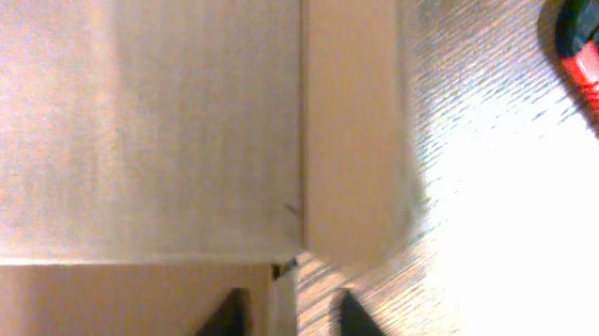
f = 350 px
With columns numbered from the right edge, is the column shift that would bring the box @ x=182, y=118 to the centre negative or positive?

negative

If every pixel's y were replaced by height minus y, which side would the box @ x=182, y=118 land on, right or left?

left

